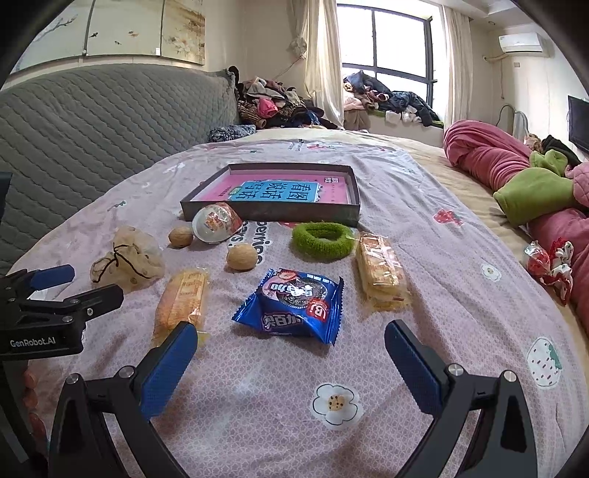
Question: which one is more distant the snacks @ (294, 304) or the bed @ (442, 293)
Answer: The bed

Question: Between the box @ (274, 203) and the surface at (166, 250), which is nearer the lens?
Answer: The surface at (166, 250)

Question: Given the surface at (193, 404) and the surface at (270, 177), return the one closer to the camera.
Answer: The surface at (193, 404)

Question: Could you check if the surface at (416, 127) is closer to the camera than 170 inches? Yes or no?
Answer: Yes

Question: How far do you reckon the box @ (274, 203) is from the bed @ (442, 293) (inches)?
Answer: About 10.1 inches

